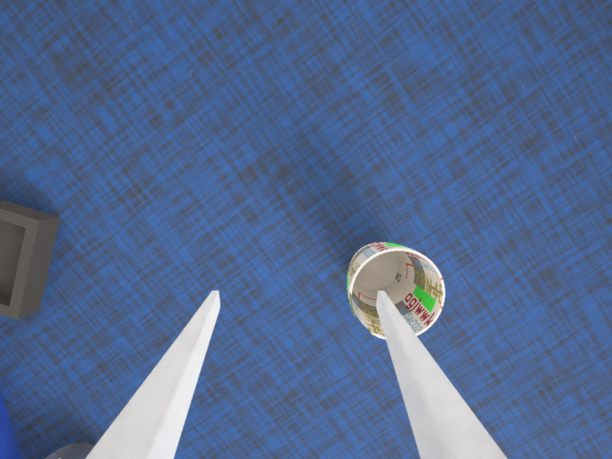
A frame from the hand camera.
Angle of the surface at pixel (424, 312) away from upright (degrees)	3
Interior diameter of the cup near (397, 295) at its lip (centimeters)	5
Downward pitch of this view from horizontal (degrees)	83
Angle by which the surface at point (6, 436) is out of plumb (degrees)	0
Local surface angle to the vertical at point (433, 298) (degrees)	3
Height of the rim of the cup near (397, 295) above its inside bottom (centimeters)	6
